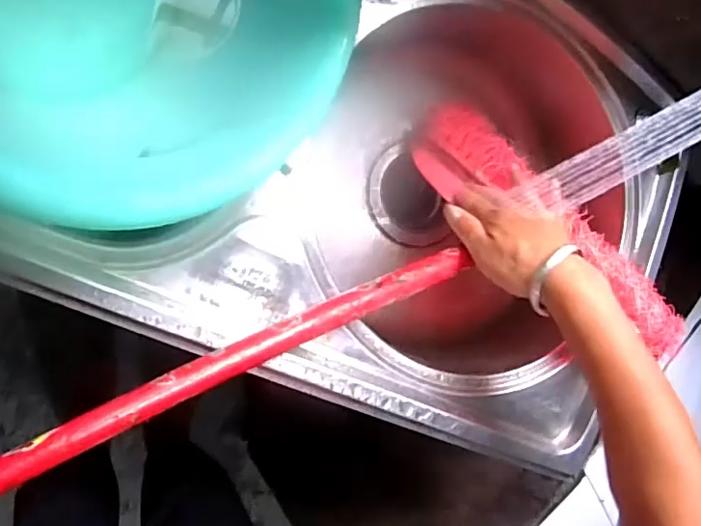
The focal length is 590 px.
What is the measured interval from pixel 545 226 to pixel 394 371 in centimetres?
16.8

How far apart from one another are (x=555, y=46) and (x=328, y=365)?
35.1 centimetres

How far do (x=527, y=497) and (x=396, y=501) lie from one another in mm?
201

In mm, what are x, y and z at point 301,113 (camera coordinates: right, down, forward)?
(-32, -101, 388)

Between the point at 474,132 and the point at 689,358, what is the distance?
1.277 ft

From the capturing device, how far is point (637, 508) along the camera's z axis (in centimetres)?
31.7

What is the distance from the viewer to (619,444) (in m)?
0.339

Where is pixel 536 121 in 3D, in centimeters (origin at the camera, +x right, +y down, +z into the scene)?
(19.4, -15.3, 59.0)

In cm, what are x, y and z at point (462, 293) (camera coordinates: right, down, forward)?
(12.0, 3.0, 62.5)

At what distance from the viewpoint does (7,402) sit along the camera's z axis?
1.046 metres

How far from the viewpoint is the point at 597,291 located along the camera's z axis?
1.288 ft

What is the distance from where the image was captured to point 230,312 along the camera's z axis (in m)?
0.401

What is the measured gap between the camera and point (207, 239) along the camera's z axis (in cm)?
39.0

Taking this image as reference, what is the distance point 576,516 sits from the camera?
1.905 feet

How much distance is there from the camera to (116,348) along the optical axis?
1104 mm

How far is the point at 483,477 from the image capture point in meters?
0.665
